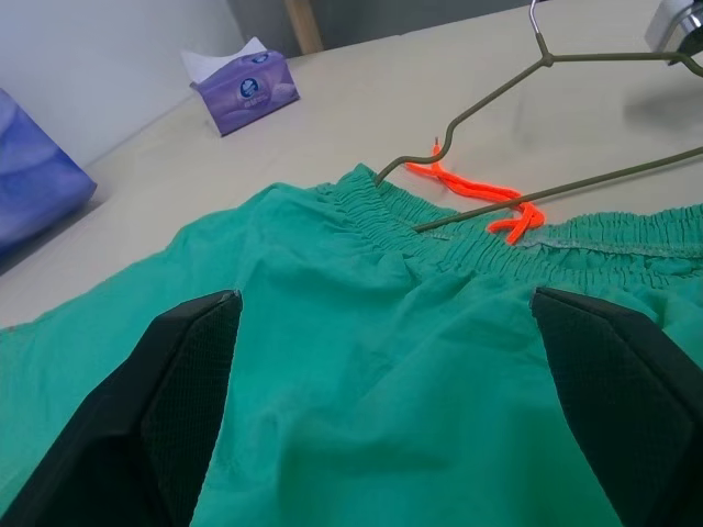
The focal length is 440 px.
**Question:** How far back from the lens is the spot at [618, 480], in cm? Format: JSON
**Answer:** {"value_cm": 7.2}

**Question:** Need depth of the spot at [322, 293] from the camera. In cm, please. Format: JSON
**Answer:** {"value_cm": 21.2}

**Question:** At what distance from the camera does the spot at [614, 305] appear, in cm? Format: JSON
**Answer:** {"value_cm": 8.2}

**Question:** Measure the spot at [618, 480] to the spot at [322, 293], straight line. In cm, please. Format: JSON
**Answer:** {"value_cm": 15.4}

